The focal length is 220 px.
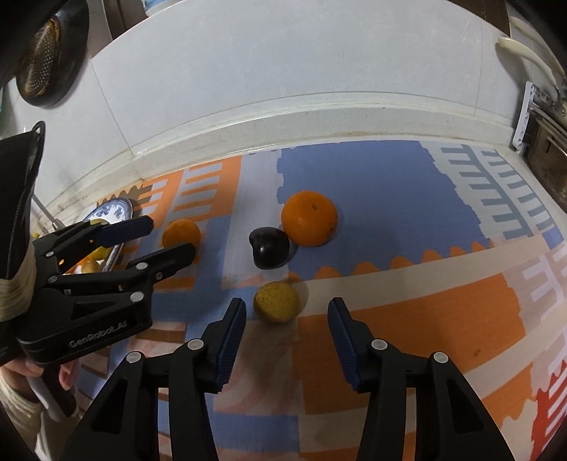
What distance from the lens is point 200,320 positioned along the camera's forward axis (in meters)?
0.14

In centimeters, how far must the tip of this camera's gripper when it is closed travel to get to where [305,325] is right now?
1.8

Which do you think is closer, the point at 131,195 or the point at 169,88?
the point at 169,88

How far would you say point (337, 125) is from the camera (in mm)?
256

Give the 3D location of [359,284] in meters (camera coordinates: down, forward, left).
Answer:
(0.027, 0.140, -0.049)

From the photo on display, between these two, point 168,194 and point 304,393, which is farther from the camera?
point 168,194

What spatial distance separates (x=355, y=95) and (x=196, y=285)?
290 mm

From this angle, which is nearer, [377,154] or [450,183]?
[450,183]

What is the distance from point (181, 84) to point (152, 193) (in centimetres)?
15.7

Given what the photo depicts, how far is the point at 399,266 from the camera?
142mm

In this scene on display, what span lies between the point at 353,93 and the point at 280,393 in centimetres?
32.5

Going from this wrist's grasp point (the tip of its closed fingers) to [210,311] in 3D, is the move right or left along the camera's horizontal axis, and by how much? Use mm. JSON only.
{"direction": "left", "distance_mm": 56}

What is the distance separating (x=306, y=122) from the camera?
0.25 metres

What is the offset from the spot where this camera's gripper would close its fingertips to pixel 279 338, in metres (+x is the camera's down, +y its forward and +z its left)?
(0.022, -0.004, 0.006)

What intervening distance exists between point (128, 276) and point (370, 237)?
6.54 inches

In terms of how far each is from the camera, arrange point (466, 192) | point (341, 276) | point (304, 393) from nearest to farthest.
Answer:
1. point (304, 393)
2. point (341, 276)
3. point (466, 192)

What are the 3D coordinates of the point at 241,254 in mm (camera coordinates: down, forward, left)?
(8, 171, 36)

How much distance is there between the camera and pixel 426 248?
146 mm

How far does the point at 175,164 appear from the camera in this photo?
0.29 metres

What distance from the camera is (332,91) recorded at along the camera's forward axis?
23.1cm

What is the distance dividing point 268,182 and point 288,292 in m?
0.14

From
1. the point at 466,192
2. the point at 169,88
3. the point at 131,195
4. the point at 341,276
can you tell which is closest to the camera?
the point at 341,276

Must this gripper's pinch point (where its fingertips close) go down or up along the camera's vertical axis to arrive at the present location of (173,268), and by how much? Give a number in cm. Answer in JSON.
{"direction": "up", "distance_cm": 2.1}

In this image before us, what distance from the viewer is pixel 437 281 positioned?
0.420 feet

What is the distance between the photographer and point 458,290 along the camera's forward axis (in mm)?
120

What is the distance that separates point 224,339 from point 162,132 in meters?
0.31

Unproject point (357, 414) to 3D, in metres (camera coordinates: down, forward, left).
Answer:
(0.094, 0.090, -0.039)
